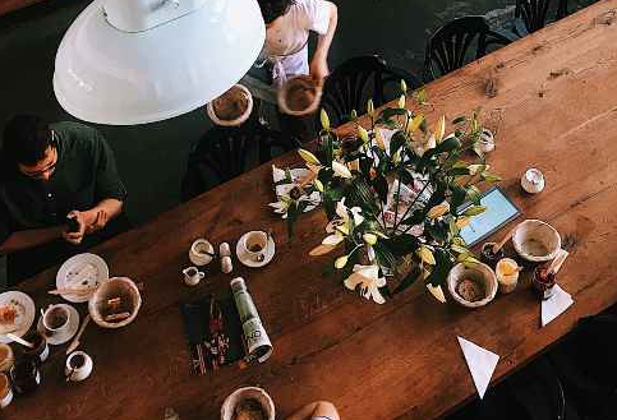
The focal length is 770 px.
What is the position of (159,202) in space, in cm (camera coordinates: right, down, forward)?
(-83, -4, 436)

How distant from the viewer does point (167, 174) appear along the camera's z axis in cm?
447

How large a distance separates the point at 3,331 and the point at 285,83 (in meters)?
1.73

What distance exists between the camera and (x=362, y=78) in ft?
12.3

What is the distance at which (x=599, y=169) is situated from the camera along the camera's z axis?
3266 millimetres

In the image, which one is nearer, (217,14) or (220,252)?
(217,14)

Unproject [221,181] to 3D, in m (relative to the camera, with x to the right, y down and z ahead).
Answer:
(-0.41, -0.13, 3.71)

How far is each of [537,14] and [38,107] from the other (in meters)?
2.99

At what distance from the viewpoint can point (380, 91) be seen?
12.1 feet

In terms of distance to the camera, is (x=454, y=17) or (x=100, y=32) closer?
(x=100, y=32)

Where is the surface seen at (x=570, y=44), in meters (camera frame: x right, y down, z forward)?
(1.26, -0.80, 3.67)

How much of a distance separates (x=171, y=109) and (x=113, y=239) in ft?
4.94

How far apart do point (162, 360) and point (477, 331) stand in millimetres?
1172

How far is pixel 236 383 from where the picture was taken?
2791mm

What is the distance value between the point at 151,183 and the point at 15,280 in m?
1.16

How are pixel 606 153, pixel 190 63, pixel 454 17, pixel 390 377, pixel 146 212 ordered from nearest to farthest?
pixel 190 63
pixel 390 377
pixel 606 153
pixel 146 212
pixel 454 17

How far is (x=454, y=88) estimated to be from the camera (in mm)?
3559

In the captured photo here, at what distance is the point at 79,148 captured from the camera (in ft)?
10.8

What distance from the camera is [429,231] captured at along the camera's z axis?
2.49m

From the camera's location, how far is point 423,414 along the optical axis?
2.70m

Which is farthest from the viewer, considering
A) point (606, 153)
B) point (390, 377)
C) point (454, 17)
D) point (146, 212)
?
point (454, 17)

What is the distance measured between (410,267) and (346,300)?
0.28 metres

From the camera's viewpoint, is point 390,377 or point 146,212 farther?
point 146,212
